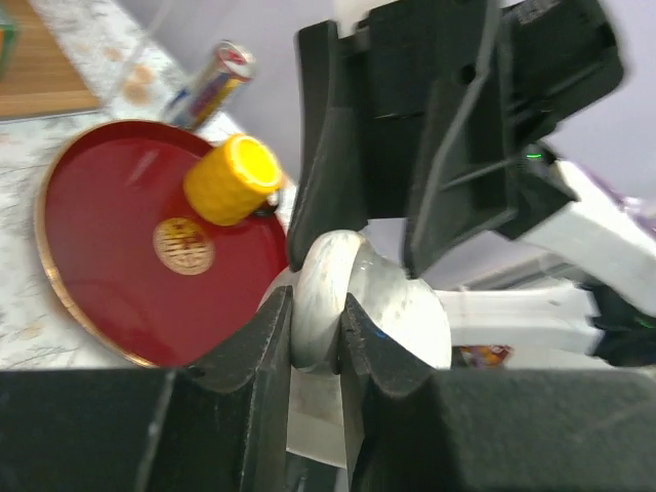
Measure the straight-line distance from the point at [277, 205] to the point at [363, 198]. Answer in millimetres. Just the number. 376
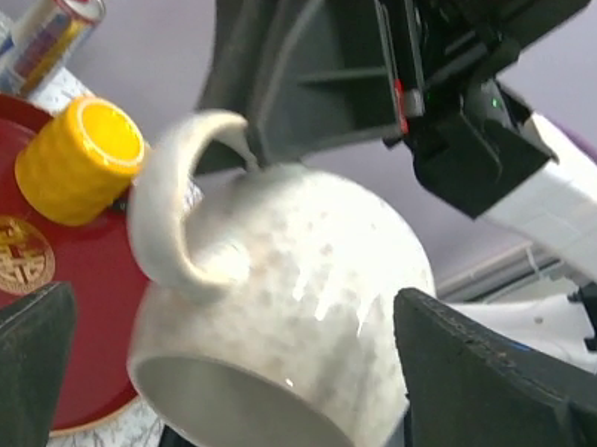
Measure the straight-line distance from the point at [478, 233] to the point at [8, 389]. Answer in millimetres. Just the number. 743
